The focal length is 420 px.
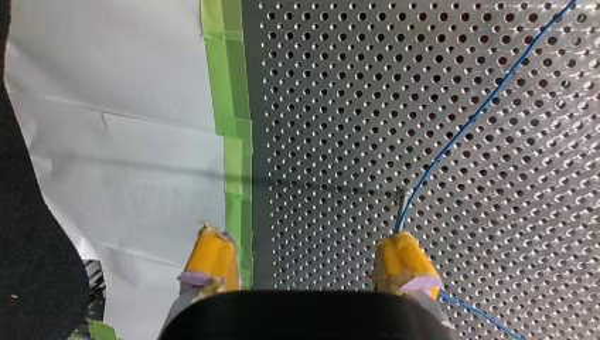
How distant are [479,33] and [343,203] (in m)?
0.24

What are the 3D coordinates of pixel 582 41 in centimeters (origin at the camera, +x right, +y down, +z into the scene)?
(25.9, -12.9, 39.4)

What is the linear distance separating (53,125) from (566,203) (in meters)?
0.69

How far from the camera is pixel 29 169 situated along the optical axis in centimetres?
69.3

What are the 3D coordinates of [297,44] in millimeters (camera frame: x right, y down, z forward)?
(-4, -152, 473)

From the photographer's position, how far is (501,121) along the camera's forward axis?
443 millimetres

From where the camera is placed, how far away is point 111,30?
0.54 m

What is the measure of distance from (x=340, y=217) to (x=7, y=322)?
20.57 inches

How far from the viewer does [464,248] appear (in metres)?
0.51

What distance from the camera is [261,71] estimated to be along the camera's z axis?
0.50 m

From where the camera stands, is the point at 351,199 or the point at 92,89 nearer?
the point at 351,199

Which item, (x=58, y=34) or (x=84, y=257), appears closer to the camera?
(x=58, y=34)

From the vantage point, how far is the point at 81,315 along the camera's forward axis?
798 millimetres

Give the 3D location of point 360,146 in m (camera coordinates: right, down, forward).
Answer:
(0.069, -0.042, 0.500)

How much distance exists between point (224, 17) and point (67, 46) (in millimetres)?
242

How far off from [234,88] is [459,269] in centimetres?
35.6

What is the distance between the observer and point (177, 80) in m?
0.54

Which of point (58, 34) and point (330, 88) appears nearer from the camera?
point (330, 88)

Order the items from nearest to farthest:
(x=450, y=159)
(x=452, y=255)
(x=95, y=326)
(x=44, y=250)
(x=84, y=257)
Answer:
(x=450, y=159), (x=452, y=255), (x=44, y=250), (x=84, y=257), (x=95, y=326)

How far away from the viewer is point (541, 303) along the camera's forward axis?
515mm

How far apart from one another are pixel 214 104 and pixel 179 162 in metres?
0.11

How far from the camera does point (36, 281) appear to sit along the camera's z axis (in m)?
0.68

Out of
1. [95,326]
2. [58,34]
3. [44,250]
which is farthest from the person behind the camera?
[95,326]
